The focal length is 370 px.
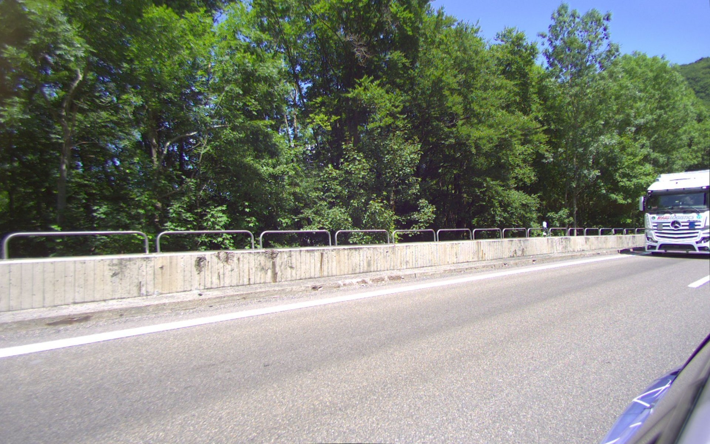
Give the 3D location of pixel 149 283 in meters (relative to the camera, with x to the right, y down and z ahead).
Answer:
(-3.52, 1.12, 6.44)

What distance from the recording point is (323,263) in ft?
28.8

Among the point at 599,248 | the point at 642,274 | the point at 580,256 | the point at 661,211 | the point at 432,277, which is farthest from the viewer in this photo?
the point at 599,248

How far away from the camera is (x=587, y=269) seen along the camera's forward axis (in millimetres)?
11568

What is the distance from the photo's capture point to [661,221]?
17.1 metres

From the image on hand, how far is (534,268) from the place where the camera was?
11.6m

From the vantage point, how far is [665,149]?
1327 inches

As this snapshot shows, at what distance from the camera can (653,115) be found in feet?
105

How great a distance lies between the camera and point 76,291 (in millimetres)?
5782

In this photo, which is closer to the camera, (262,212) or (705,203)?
(262,212)

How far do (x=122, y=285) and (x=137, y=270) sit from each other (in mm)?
316

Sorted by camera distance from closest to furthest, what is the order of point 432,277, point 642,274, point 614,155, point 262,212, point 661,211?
point 432,277
point 642,274
point 262,212
point 661,211
point 614,155

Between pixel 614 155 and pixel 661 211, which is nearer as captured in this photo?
pixel 661 211

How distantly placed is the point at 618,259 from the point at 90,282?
17615mm

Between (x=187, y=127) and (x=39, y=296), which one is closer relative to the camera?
(x=39, y=296)

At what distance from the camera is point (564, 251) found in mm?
16220

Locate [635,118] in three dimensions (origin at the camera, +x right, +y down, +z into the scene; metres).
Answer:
(25.36, -8.52, 32.63)

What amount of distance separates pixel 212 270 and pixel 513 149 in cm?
2313

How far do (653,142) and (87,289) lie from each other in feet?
138

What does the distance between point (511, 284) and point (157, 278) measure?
761 cm

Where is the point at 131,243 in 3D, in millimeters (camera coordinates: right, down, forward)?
(-5889, 670, 9888)

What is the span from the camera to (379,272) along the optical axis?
31.1 ft

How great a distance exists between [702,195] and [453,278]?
16405mm
